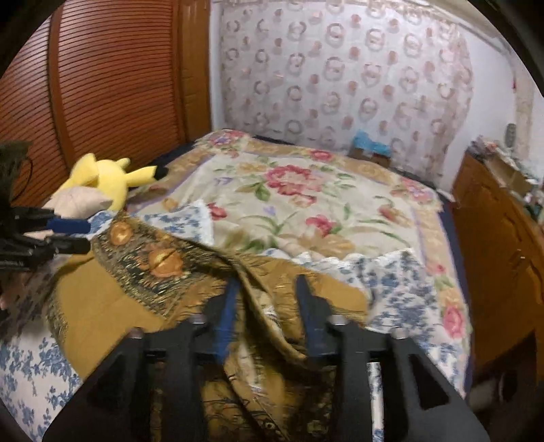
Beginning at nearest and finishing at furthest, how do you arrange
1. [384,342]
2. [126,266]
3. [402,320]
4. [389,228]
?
[384,342]
[126,266]
[402,320]
[389,228]

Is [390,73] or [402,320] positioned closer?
[402,320]

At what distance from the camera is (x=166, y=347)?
56 millimetres

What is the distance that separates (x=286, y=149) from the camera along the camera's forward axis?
3.653ft

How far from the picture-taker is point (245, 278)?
155 mm

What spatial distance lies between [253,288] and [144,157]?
105.4cm

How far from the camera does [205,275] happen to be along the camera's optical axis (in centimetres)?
17.6

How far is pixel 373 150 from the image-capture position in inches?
54.10

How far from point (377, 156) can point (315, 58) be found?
0.929 metres

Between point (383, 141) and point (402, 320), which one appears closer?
point (402, 320)

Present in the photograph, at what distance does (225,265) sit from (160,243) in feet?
0.255

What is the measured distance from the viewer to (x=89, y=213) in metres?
0.256

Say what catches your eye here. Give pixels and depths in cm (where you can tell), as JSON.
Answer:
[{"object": "yellow plush toy", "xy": [102, 177], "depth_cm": 48.8}, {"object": "slatted wardrobe door", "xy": [102, 85]}]

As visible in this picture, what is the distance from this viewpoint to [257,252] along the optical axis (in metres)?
0.576

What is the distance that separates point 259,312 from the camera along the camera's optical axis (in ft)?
0.423

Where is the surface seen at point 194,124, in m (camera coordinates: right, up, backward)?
(-0.646, 0.907, -1.653)

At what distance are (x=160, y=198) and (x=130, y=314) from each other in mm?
657

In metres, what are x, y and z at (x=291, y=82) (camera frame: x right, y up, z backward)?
(0.214, 1.195, -1.449)
